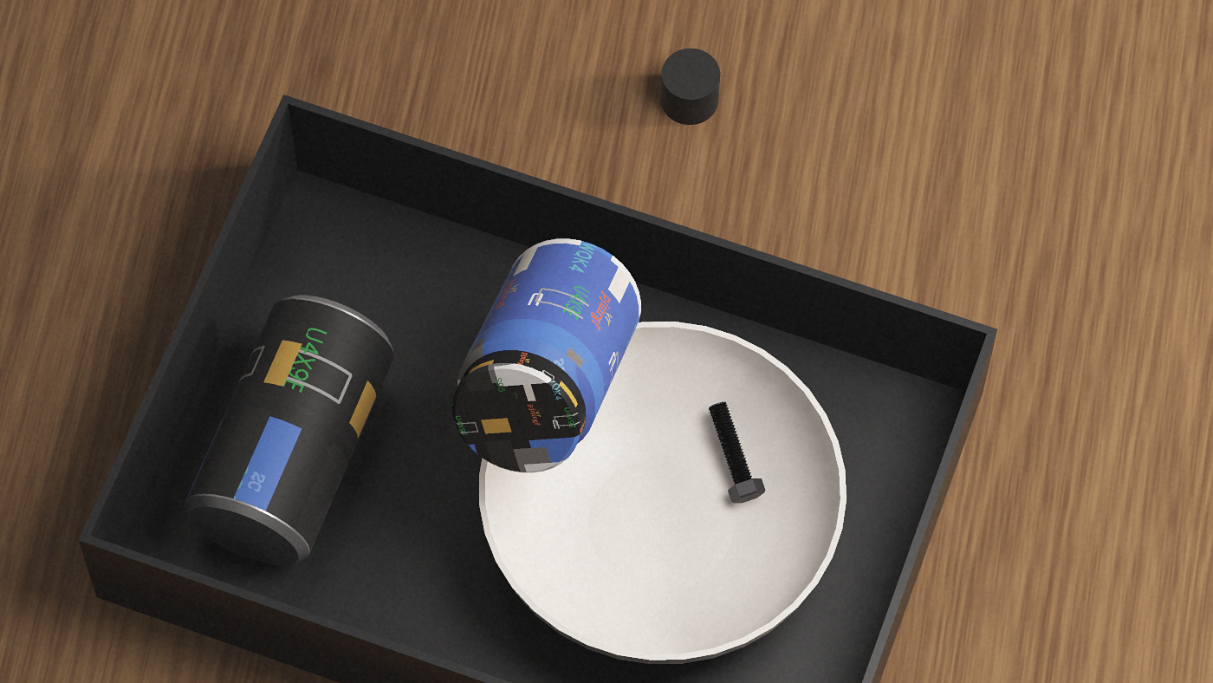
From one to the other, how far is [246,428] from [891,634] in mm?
330

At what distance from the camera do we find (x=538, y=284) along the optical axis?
1813mm

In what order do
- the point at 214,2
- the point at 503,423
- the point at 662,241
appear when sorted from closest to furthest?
the point at 503,423 < the point at 662,241 < the point at 214,2

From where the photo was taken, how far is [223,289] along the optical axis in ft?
6.272

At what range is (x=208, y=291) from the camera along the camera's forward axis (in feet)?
6.182

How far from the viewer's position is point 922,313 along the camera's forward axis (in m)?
1.870

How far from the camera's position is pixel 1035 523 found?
190.3 centimetres

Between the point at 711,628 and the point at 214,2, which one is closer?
the point at 711,628

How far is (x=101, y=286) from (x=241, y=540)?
0.176 metres

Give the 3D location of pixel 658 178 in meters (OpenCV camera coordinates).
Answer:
(0.027, -0.086, 1.985)

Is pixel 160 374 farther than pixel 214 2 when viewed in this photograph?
No

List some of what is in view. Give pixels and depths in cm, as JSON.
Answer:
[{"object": "can", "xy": [289, 430], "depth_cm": 184.7}, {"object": "jar", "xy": [546, 355], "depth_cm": 177.3}]

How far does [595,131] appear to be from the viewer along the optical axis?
199.7 cm

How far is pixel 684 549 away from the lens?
6.194 feet

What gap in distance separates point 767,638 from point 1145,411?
232 mm

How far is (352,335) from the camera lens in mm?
1873

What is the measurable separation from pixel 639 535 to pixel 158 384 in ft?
0.824

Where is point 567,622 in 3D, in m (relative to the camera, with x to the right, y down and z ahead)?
(-0.019, 0.137, 1.847)
